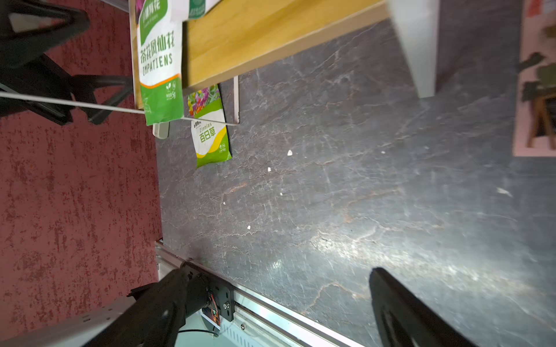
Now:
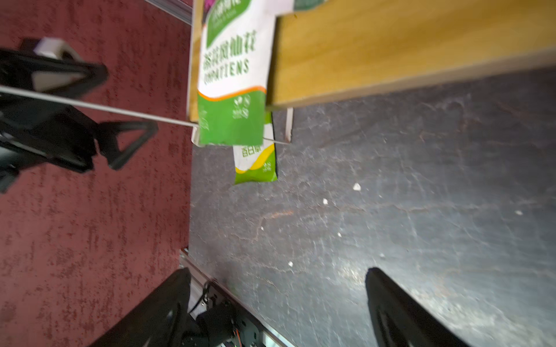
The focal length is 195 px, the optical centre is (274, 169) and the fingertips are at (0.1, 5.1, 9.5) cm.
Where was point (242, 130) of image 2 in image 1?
[173, 109]
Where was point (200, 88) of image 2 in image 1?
[140, 79]
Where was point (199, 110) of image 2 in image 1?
[142, 97]
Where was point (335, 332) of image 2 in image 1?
[285, 271]
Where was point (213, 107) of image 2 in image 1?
[152, 93]
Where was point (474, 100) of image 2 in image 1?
[355, 75]
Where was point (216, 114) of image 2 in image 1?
[155, 98]
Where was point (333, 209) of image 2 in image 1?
[275, 174]
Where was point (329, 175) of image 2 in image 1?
[270, 147]
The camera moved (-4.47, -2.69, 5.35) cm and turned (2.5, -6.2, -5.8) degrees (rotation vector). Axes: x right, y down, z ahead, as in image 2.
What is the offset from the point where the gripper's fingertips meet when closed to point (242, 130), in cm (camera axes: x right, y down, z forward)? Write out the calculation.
Same point in image 1: (173, 109)
Lens distortion: small
Corrected for the turn = (173, 109) rotated by (-2.5, 6.2, 5.8) degrees = (205, 112)
Disparity in x = 205 - 242 = -37 px
Pixels from centre = 205 - 274 = -69 px
Depth = (focal length × move right - pixels from centre × move ahead) / disparity = (195 × (-4.47) - (-69) × 5.35) / (-37) = (-871.65 - (-369.15)) / (-37) = -502.5 / (-37) = 13.6 cm
Right of the camera = (x - centre x) × depth / focal length = (242 - 274) × 13.6 / 195 = -2.2 cm
Down from the camera = (y - centre y) × depth / focal length = (130 - 169) × 13.6 / 195 = -2.7 cm
Offset = (right, down, depth) - fingertips = (-2.2, -2.7, 13.6) - (0.1, 5.1, 9.5) = (-2.3, -7.8, 4.1) cm
Would the fingertips close on that exact spot? no
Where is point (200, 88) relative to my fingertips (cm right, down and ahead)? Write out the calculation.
Same point in image 1: (140, 79)
Lens distortion: small
Corrected for the turn = (140, 79) rotated by (-2.5, 6.2, 5.8) degrees = (179, 83)
Disparity in x = 179 - 200 = -21 px
Pixels from centre = 179 - 274 = -95 px
Depth = (focal length × move right - pixels from centre × move ahead) / disparity = (195 × (-4.47) - (-95) × 5.35) / (-21) = (-871.65 - (-508.25)) / (-21) = -363.4 / (-21) = 17.3 cm
Right of the camera ≈ -6.6 cm
Down from the camera ≈ -6.7 cm
Offset = (right, down, depth) - fingertips = (-6.6, -6.7, 17.3) - (0.1, 5.1, 9.5) = (-6.7, -11.8, 7.8) cm
Would the fingertips close on that exact spot? no
